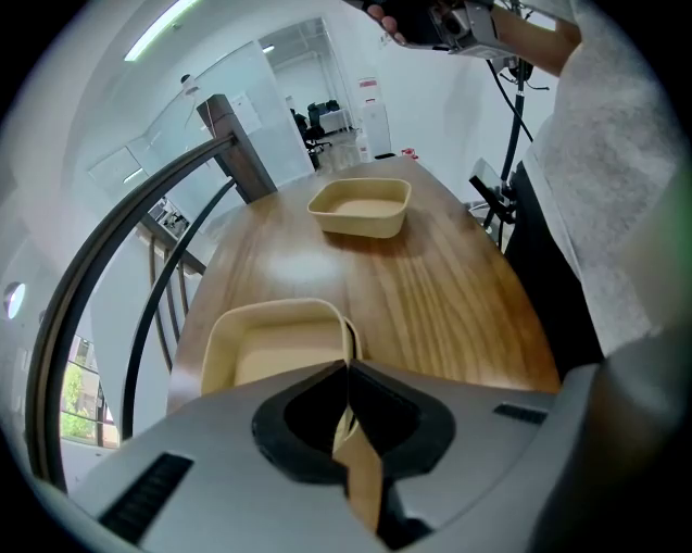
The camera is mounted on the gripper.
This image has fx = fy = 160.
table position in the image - column 362, row 205
